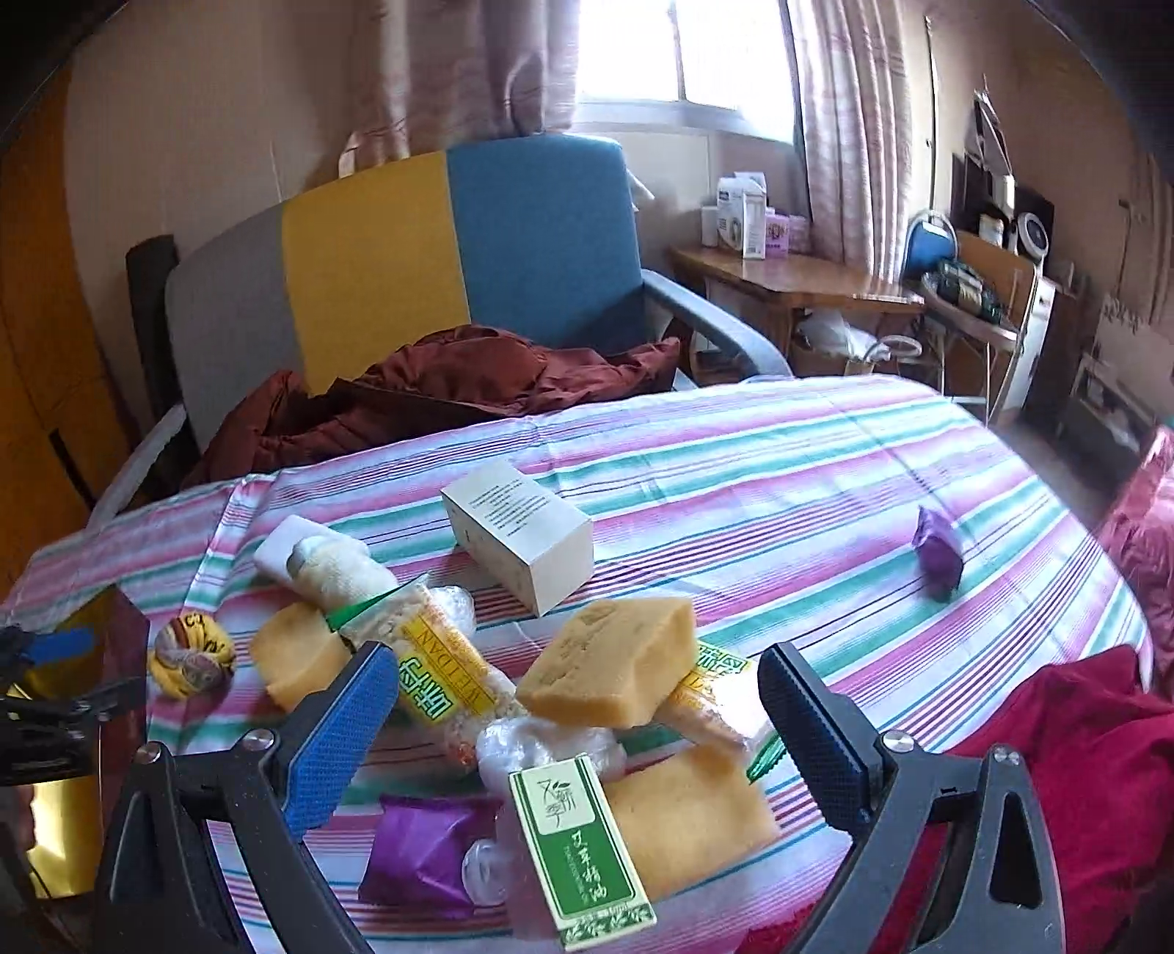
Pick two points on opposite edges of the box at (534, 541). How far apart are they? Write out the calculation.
True size ≈ 10.7 cm
Edges: (465, 477), (581, 584)
Size in the image = sqrt((581 - 465)^2 + (584 - 477)^2) = 158 px
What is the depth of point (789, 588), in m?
0.275
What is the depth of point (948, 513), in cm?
30.7
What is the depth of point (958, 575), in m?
0.244
